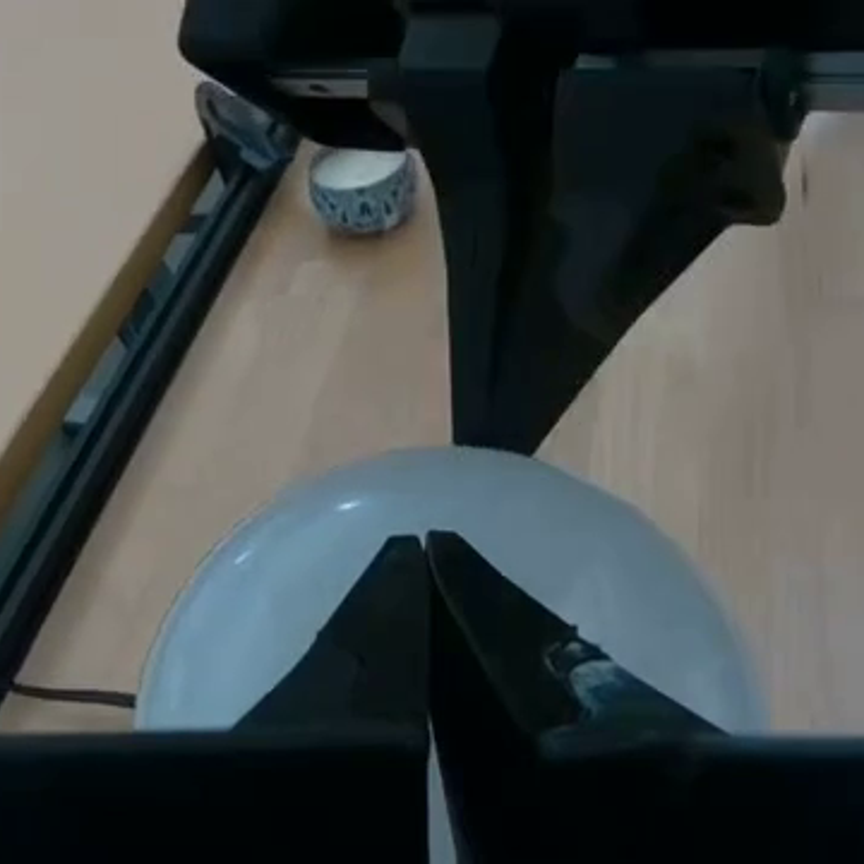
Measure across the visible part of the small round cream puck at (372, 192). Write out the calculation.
True size ≈ 5.6 cm
Edges: (310, 192), (414, 192)
Size in pixels = 414 - 310 = 104 px
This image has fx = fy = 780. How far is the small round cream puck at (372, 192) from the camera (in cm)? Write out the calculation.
Distance from the camera = focal length · true size / size in pixels = 780 · 5.6 / 104 = 42.0 cm
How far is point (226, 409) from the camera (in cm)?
38.5
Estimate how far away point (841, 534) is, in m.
0.284
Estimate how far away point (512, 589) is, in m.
0.087
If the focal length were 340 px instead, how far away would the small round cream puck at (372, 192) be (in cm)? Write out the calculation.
Distance from the camera = focal length · true size / size in pixels = 340 · 5.6 / 104 = 18.3 cm
